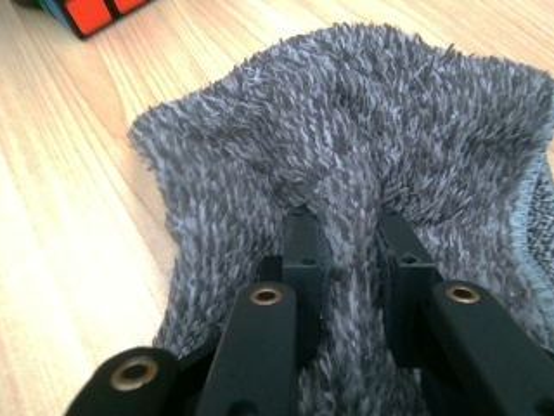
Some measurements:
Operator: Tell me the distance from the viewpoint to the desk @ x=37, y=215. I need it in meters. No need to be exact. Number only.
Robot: 0.13
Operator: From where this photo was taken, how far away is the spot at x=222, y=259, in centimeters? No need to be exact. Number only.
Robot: 9
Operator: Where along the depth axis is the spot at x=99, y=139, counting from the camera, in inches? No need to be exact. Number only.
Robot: 6
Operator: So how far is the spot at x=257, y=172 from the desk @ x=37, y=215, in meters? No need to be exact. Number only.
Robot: 0.08
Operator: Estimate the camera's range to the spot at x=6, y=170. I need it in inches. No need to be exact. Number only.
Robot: 5
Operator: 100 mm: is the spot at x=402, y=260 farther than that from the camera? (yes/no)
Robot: No
